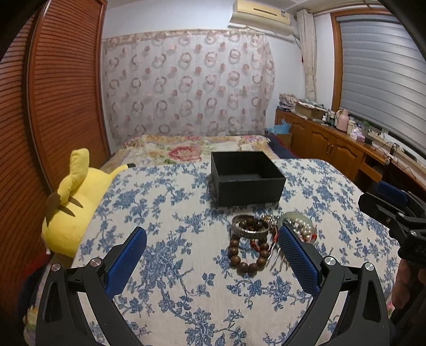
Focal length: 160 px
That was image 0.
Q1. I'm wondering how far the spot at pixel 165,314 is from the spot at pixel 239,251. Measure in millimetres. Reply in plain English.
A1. Around 135 mm, point to point.

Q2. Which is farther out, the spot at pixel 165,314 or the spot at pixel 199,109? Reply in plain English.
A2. Probably the spot at pixel 199,109.

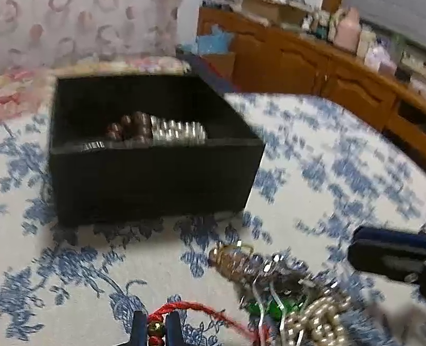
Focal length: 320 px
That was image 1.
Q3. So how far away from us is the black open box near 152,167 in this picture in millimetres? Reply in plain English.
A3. 181 mm.

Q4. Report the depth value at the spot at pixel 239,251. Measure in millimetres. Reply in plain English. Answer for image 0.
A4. Maybe 221 mm.

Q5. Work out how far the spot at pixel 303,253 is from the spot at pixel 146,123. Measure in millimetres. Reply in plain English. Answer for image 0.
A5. I get 2244 mm.

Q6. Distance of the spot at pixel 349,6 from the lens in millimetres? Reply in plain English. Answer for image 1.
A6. Roughly 1709 mm from the viewpoint.

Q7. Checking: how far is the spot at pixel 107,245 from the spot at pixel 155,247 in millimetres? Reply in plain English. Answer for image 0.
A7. 87 mm

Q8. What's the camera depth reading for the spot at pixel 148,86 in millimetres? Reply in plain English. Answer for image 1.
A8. Roughly 278 mm.

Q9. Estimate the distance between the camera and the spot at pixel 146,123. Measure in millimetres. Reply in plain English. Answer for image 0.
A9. Around 1949 mm.

